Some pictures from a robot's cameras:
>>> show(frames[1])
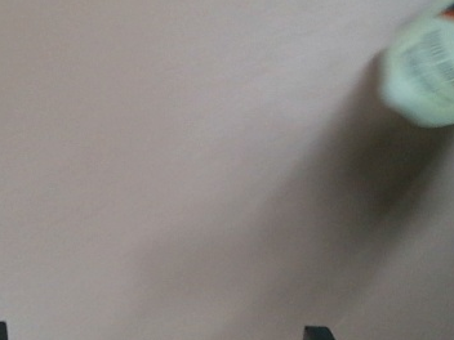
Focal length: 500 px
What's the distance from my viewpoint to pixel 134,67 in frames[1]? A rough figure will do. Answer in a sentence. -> Pixel 134,67 in frames[1] lies at roughly 322 millimeters from the camera.
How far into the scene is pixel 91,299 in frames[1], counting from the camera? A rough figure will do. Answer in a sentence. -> Looking through the camera, pixel 91,299 in frames[1] is about 297 millimeters away.
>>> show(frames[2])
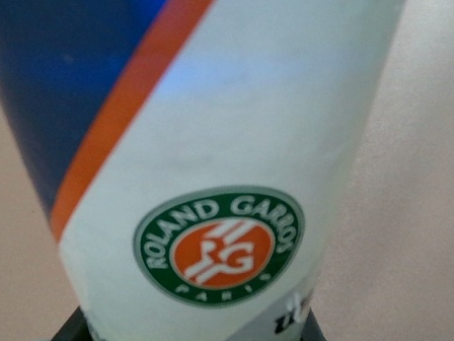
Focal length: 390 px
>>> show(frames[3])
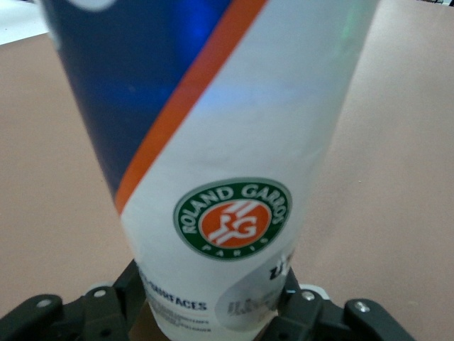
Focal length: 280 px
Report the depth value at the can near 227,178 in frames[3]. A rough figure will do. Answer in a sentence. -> The camera's distance to the can near 227,178 in frames[3] comes out to 62 millimeters.
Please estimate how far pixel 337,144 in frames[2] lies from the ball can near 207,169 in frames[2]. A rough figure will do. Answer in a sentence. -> The Euclidean distance from pixel 337,144 in frames[2] to the ball can near 207,169 in frames[2] measures 24 millimeters.
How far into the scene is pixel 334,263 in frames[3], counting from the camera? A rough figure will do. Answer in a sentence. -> From the lens, pixel 334,263 in frames[3] is about 191 millimeters away.
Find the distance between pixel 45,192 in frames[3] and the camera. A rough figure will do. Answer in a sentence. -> From where the picture was taken, pixel 45,192 in frames[3] is about 217 millimeters away.
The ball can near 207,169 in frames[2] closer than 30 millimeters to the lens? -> No
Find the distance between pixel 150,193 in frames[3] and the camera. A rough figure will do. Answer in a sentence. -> The range from the camera to pixel 150,193 in frames[3] is 65 millimeters.
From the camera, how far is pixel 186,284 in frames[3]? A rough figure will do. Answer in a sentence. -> From the look of it, pixel 186,284 in frames[3] is 85 millimeters from the camera.
